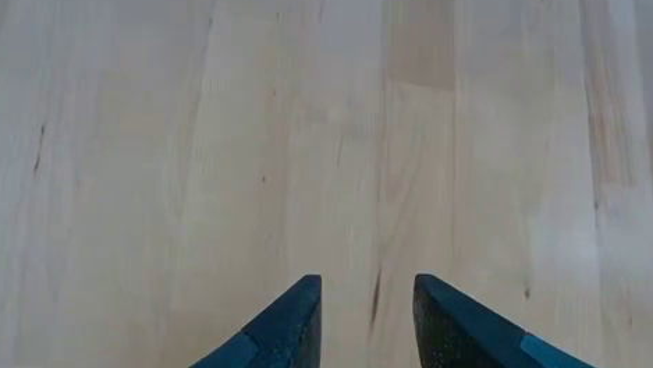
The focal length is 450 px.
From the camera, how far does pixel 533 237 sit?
0.252 m

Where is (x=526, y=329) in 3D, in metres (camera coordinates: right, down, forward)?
(0.107, 0.078, 0.236)

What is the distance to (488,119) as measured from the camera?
266 mm

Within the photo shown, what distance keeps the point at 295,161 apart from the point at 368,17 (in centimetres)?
9.9

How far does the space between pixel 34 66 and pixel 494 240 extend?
0.245m

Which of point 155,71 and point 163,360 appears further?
point 155,71

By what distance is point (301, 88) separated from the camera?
9.46 inches

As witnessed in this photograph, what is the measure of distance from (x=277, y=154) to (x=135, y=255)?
82 millimetres

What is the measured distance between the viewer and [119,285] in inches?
7.53

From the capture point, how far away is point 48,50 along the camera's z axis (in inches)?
8.35

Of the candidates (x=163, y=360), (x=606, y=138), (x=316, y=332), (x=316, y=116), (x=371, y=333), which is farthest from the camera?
(x=606, y=138)

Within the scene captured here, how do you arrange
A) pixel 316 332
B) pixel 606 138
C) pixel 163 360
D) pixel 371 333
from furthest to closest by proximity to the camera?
pixel 606 138 > pixel 371 333 > pixel 163 360 > pixel 316 332

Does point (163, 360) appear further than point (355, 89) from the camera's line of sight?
No

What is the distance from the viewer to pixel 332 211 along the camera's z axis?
0.740ft

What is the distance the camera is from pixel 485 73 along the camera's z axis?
27.5 centimetres

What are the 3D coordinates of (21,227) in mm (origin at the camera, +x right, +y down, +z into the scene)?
(-129, 19, 188)

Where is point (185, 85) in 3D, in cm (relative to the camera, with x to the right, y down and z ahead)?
(-6.9, -4.8, 22.5)

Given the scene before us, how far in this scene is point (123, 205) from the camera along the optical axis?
0.660 feet

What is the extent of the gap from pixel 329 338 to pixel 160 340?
7.5 centimetres

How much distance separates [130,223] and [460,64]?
202 millimetres

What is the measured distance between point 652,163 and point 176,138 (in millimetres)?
292

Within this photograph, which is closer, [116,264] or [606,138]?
[116,264]

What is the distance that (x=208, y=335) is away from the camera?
195mm
